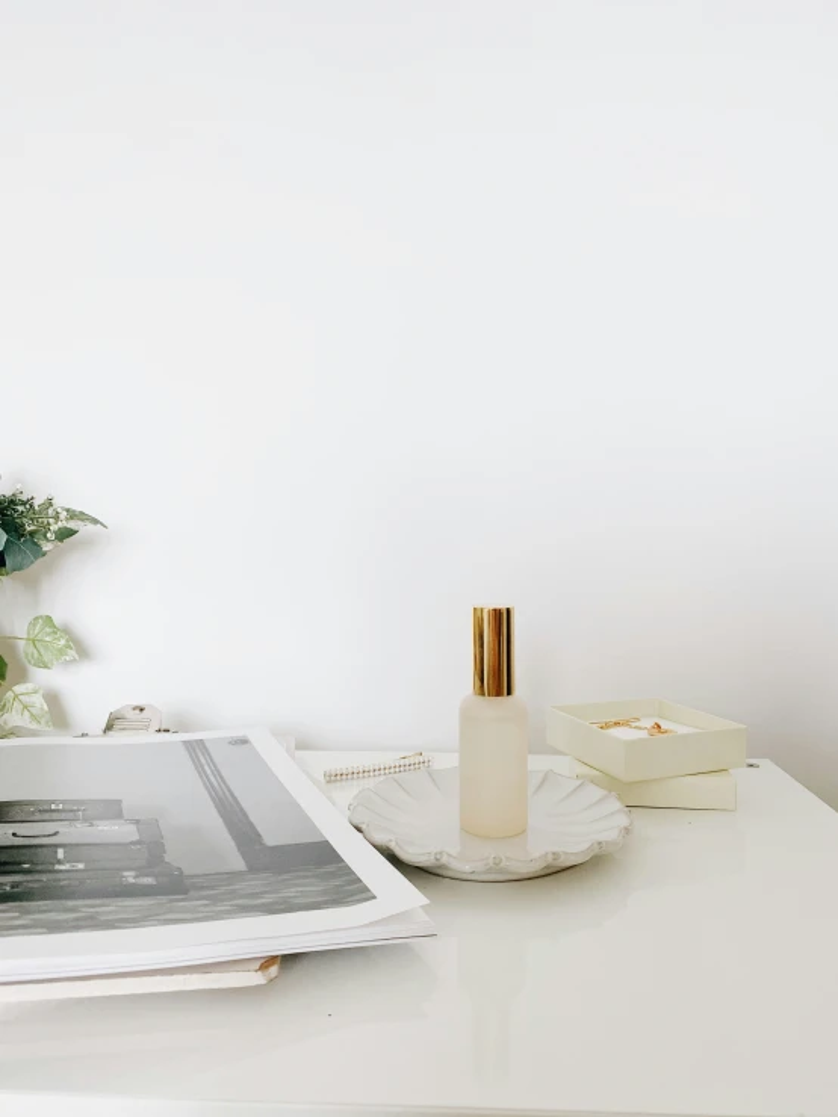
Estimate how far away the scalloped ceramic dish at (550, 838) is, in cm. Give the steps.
Edges: (348, 818), (630, 824)
Actual size ≈ 19.1 cm
Size in pixels = sqrt((630 - 348)^2 + (824 - 818)^2) = 282 px
Focal length ≈ 890 px
Depth = focal length * actual size / size in pixels = 890 * 19.1 / 282 = 60.3 cm
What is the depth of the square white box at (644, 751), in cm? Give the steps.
Edges: (547, 741), (746, 741)
Actual size ≈ 15.7 cm
Size in pixels = 746 - 547 = 199 px
Depth = focal length * actual size / size in pixels = 890 * 15.7 / 199 = 70.2 cm
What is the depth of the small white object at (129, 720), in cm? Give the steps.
Edges: (105, 722), (161, 719)
Actual size ≈ 5.5 cm
Size in pixels = sqrt((161 - 105)^2 + (722 - 719)^2) = 56 px
Depth = focal length * actual size / size in pixels = 890 * 5.5 / 56 = 87.4 cm
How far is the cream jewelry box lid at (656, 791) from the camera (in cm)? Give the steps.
Edges: (572, 772), (736, 783)
Actual size ≈ 12.8 cm
Size in pixels = sqrt((736 - 572)^2 + (783 - 772)^2) = 164 px
Depth = focal length * actual size / size in pixels = 890 * 12.8 / 164 = 69.5 cm
